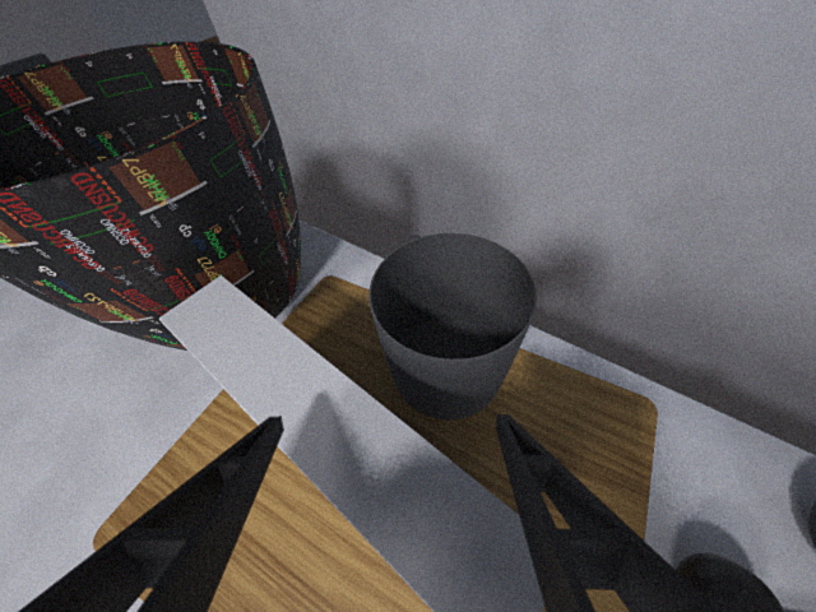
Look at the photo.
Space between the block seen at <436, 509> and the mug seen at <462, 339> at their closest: 3.2 centimetres
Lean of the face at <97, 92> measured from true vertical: 1 degree
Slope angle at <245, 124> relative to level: 89 degrees
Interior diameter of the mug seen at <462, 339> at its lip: 9.6 centimetres
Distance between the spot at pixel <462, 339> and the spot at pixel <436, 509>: 17.3 centimetres
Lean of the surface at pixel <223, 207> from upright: 2 degrees
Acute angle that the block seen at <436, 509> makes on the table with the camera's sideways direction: 39 degrees
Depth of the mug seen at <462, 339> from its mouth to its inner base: 9.4 centimetres
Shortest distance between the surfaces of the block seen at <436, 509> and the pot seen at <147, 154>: 2.1 centimetres
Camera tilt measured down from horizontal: 52 degrees
